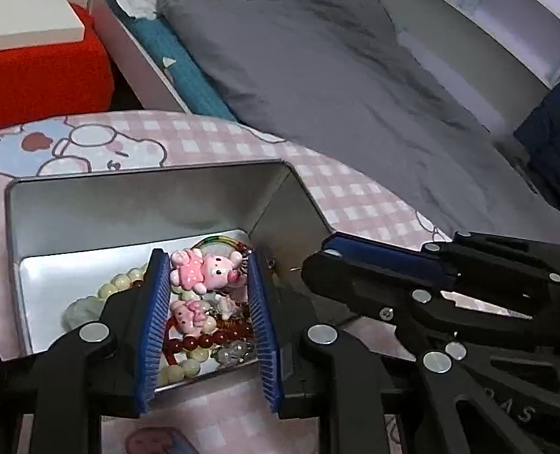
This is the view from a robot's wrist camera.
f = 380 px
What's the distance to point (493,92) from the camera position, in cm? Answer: about 131.0 centimetres
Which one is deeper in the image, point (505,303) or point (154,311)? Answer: point (505,303)
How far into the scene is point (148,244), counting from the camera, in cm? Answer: about 21.1 centimetres
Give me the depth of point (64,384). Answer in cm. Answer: about 6.1 centimetres
